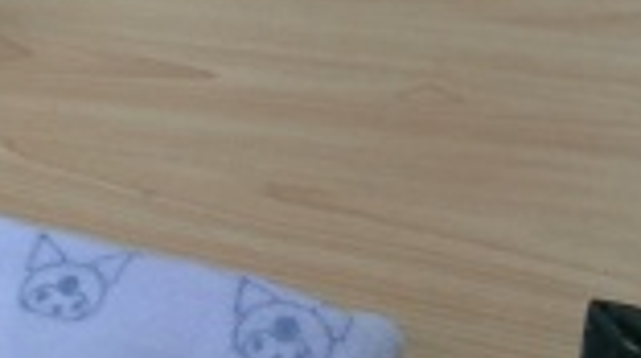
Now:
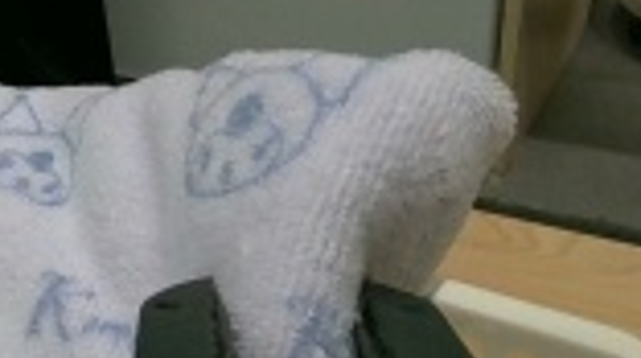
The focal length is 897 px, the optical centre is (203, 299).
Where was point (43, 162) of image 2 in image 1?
moved
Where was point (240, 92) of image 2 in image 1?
moved
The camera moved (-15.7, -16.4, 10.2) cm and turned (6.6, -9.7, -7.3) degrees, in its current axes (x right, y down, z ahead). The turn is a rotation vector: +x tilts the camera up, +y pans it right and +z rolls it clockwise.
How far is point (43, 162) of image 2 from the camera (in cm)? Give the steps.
In image 1: it moved, so can't triangulate
Depth by eye ~ 13.2 cm
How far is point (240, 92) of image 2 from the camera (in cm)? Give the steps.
In image 1: it moved, so can't triangulate
Depth by eye ~ 10.3 cm
